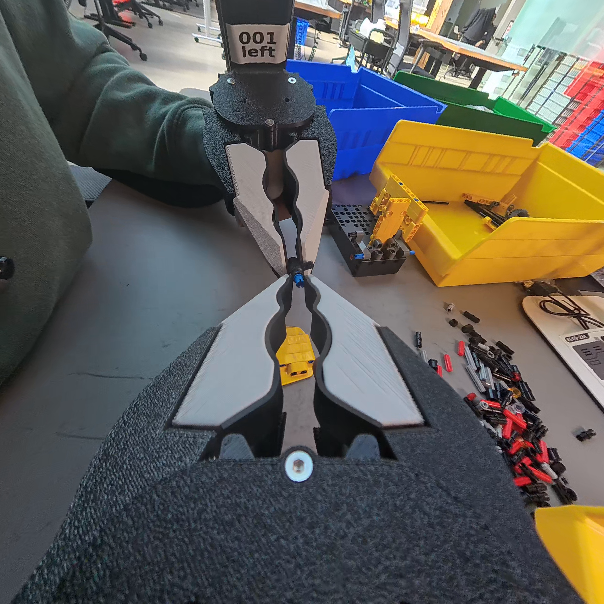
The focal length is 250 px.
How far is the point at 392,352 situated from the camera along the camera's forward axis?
0.08m

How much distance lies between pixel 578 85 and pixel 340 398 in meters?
5.76

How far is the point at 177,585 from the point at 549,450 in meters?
0.27

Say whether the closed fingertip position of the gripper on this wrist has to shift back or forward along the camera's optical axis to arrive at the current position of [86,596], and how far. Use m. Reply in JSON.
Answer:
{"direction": "back", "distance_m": 0.116}

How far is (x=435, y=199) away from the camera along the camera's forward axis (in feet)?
1.40

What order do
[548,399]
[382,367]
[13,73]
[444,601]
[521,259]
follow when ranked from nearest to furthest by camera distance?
[444,601] → [382,367] → [13,73] → [548,399] → [521,259]

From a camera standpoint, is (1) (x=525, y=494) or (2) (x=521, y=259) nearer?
(1) (x=525, y=494)

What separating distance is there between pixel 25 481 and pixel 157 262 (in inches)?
6.74

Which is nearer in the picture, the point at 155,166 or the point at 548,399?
the point at 548,399

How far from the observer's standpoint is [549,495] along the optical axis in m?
0.18

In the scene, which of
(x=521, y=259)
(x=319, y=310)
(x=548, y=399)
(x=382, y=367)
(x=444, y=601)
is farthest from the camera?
(x=521, y=259)

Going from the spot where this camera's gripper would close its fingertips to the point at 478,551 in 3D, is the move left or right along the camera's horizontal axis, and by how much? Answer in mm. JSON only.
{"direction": "right", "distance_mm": 29}

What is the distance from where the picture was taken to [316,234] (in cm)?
16.7

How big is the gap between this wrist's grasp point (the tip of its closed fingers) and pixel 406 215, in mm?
183

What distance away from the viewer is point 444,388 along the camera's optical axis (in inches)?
2.85

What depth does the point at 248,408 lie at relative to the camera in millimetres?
67

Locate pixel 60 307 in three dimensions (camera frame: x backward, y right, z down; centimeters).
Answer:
(-19.7, -18.7, 0.4)

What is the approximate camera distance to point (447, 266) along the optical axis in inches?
10.09

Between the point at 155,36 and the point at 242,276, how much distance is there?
5029mm

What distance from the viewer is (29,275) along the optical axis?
0.541 ft

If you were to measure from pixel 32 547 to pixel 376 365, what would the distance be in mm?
185

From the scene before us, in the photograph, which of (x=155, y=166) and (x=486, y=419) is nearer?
(x=486, y=419)

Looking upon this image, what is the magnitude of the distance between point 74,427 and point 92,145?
10.81 inches

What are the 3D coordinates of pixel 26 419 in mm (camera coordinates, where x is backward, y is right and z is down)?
(-151, -163, 70)

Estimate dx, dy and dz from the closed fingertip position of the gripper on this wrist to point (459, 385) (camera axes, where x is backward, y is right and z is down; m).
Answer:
(-0.067, 0.137, 0.087)

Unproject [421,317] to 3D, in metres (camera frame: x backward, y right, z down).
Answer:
(-0.261, 0.123, 0.016)

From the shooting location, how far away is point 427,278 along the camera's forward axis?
30.2 centimetres
